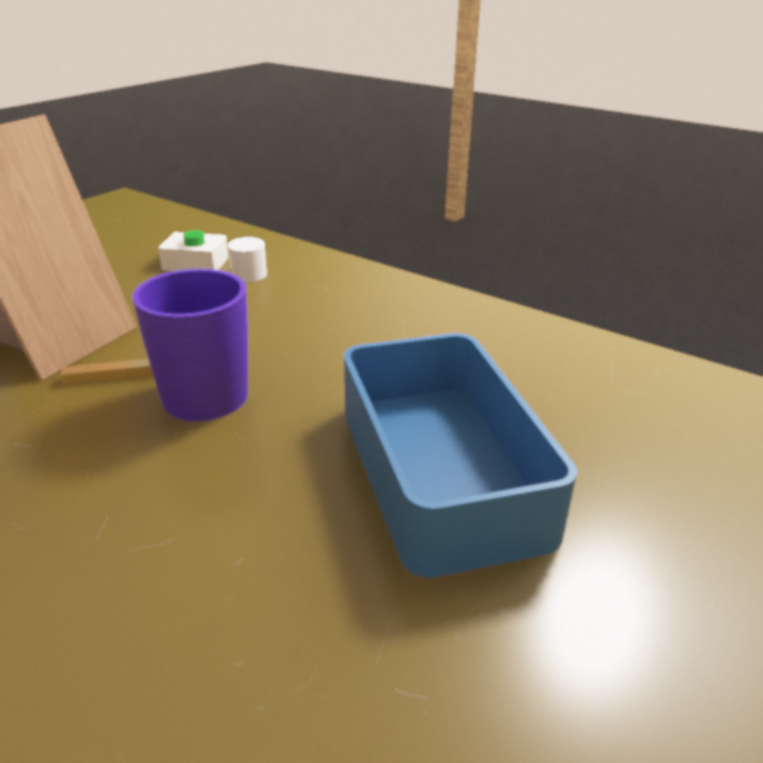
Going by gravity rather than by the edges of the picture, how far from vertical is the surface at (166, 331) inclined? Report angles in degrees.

2 deg.

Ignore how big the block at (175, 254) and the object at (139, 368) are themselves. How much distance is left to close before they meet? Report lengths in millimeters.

227 millimeters.

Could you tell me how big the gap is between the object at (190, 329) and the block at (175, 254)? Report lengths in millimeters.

237 millimeters.

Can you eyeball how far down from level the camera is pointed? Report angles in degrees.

33 deg.

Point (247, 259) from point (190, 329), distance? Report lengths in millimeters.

306 millimeters.

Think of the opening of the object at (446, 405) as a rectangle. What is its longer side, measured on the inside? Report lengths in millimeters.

202 millimeters.

